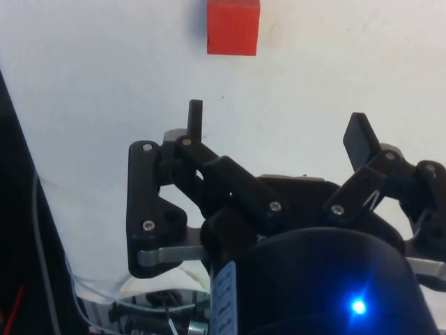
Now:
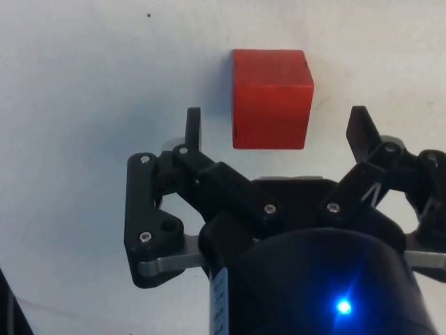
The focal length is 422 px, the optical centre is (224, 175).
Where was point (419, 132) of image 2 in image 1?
[344, 52]
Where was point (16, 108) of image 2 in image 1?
[54, 23]
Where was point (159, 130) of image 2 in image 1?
[156, 45]
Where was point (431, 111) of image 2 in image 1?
[350, 36]
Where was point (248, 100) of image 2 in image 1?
[217, 16]
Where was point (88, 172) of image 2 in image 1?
[104, 77]
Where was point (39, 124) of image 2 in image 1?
[70, 37]
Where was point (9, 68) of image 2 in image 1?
out of view
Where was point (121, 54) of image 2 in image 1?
out of view
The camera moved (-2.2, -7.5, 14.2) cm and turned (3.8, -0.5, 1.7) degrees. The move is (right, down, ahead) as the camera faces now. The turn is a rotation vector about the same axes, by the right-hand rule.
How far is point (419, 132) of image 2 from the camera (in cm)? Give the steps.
Match in image 1: (344, 52)
Lens distortion: small
Without the rotation = (344, 52) rotated by (-3.8, 0.5, -1.7) degrees = (343, 78)
Shift in x = 343 - 419 = -76 px
Pixels from centre = 343 - 224 = 119 px
Depth = (focal length * move right - pixels from centre * move ahead) / shift = (422 * (-2.2) - 119 * 14.2) / (-76) = (-928.4 - 1689.8) / (-76) = -2618.2 / (-76) = 34.4 cm
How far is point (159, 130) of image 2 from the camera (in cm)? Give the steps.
Match in image 1: (156, 45)
Lens distortion: small
Without the rotation = (156, 45) rotated by (-3.8, 0.5, -1.7) degrees = (158, 77)
Shift in y = 77 - 130 = -53 px
Pixels from centre = 77 - 175 = -98 px
Depth = (focal length * move down - pixels from centre * move ahead) / shift = (422 * (-7.5) - (-98) * 14.2) / (-53) = (-3165 - (-1391.6)) / (-53) = -1773.4 / (-53) = 33.5 cm
